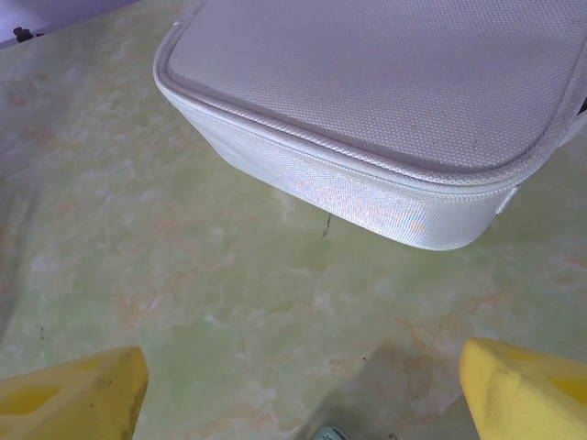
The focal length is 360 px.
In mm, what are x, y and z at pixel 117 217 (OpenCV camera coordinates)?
(-153, -2, 305)

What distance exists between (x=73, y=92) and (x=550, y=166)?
1.469 ft

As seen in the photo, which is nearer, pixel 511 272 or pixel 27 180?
pixel 511 272

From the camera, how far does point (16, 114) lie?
40.6 cm

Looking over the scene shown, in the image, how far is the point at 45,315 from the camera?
292mm

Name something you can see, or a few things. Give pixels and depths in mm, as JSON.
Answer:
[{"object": "white zipped case", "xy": [367, 92], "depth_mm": 161}]

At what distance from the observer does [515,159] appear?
133 millimetres

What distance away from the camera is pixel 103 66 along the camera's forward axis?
1.269 feet

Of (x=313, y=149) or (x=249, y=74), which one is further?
(x=249, y=74)

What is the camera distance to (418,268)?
22.0 cm

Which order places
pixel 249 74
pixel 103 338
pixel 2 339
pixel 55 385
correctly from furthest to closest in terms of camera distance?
1. pixel 2 339
2. pixel 103 338
3. pixel 249 74
4. pixel 55 385

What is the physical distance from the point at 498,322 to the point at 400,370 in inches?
2.41

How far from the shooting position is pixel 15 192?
35.8 centimetres

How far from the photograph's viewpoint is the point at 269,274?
0.247 m

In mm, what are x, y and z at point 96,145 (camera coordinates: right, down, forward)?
(-195, -74, 346)

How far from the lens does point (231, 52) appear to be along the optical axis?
19.6 centimetres

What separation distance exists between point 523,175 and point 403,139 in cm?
4.7

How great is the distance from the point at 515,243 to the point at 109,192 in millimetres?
319
